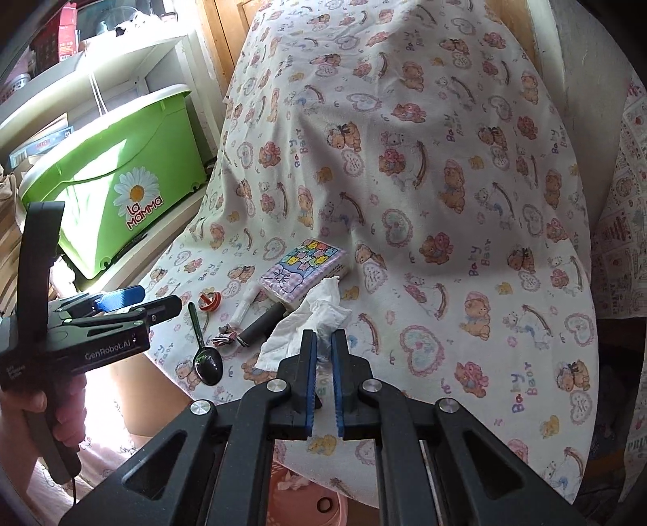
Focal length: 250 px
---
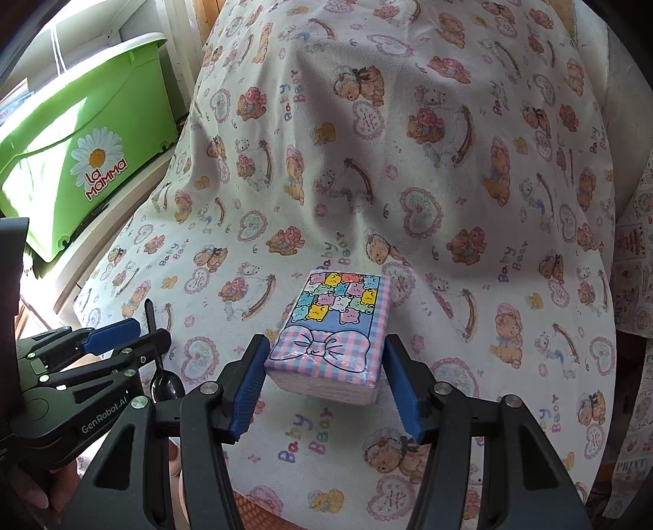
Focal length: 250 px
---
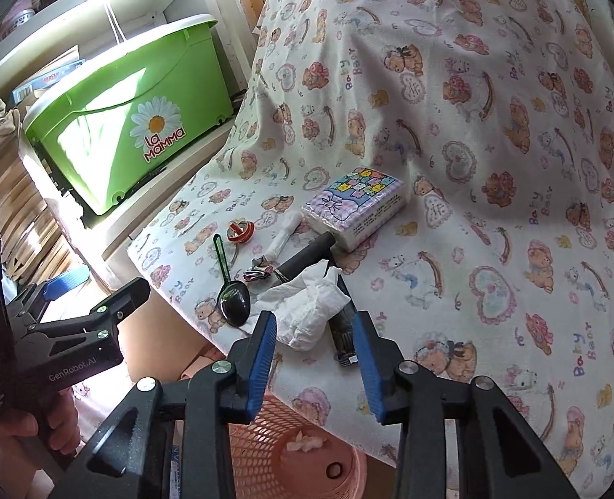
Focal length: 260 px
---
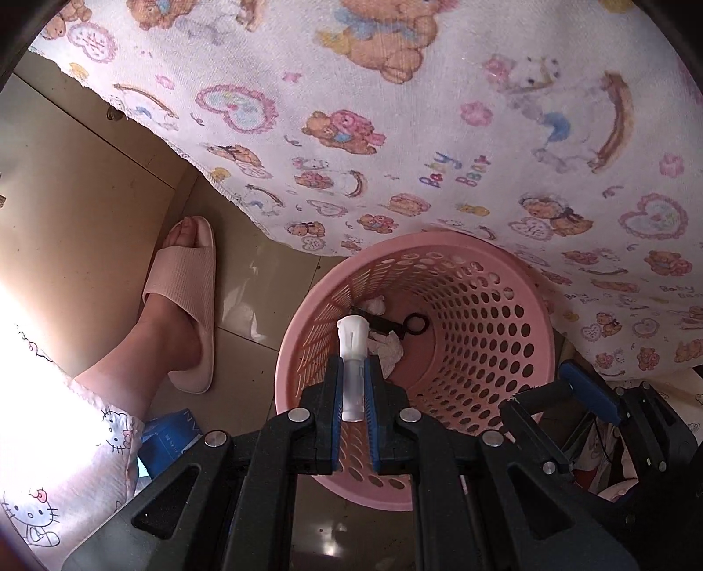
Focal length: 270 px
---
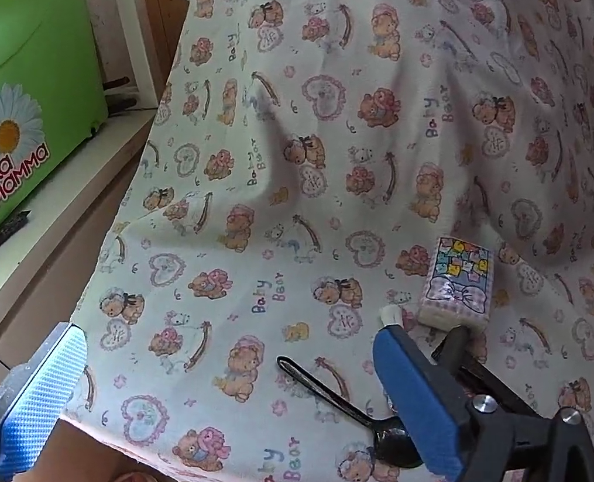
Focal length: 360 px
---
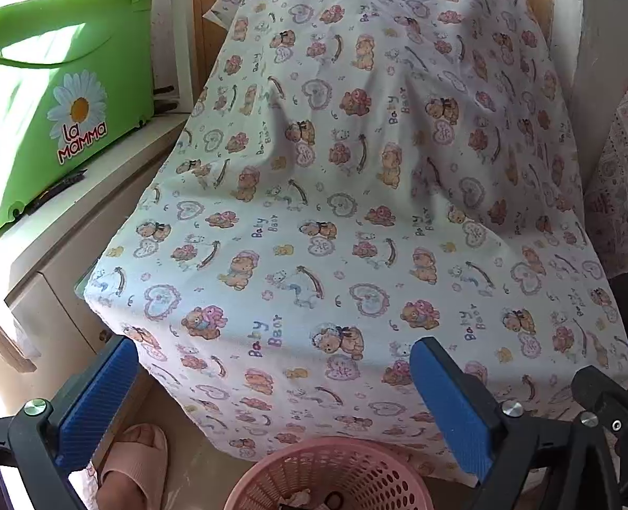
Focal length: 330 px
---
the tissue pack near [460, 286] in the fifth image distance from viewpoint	23.4 cm.
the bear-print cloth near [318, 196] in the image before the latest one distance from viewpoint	30.5 cm.
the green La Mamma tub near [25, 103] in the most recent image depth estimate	22.1 cm.
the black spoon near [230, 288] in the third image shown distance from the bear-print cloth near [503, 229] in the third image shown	22.5 cm.
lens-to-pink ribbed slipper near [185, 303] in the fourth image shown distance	31.4 cm.
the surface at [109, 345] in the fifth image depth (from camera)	23.1 cm.
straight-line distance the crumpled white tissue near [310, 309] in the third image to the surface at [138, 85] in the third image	49.0 cm.
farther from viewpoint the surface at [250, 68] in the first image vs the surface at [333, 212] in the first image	The surface at [250, 68] in the first image.
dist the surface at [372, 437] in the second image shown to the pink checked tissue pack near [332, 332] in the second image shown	6.6 cm.
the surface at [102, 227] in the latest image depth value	36.3 cm.
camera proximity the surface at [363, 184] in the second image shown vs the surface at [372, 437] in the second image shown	The surface at [372, 437] in the second image shown.
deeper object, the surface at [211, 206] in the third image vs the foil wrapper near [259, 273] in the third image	The surface at [211, 206] in the third image.
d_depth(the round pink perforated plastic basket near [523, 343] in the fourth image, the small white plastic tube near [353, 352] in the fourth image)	10.2 cm.
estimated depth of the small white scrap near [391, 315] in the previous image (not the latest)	24.4 cm.
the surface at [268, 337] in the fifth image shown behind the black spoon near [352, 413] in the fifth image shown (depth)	4.2 cm.
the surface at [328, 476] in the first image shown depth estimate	11.5 cm.
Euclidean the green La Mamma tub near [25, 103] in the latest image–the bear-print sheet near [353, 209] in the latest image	39.7 cm.
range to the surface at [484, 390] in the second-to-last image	20.4 cm.
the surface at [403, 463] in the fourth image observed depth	6.6 cm.
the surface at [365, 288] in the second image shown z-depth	13.2 cm.
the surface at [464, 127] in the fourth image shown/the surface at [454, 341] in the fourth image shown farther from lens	The surface at [454, 341] in the fourth image shown.
